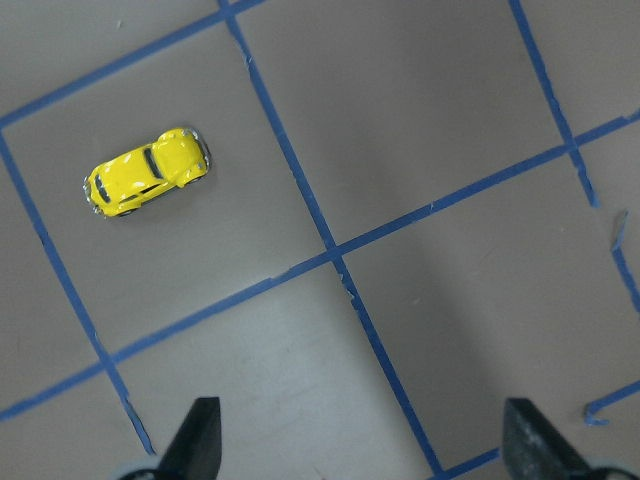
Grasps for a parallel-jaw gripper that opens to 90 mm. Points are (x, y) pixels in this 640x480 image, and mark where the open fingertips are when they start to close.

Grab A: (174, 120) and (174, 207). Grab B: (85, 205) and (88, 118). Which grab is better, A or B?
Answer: A

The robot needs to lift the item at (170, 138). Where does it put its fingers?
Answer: [[131, 145], [163, 207]]

